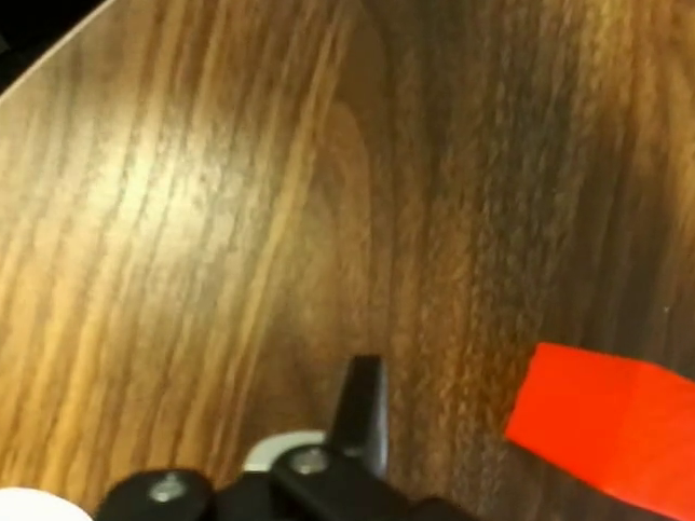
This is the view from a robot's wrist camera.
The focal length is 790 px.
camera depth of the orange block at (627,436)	16.1 centimetres
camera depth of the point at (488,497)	21.8 centimetres
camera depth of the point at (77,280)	20.3 centimetres
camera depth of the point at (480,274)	21.9 centimetres
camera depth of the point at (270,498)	11.4 centimetres
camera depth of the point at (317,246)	21.2 centimetres
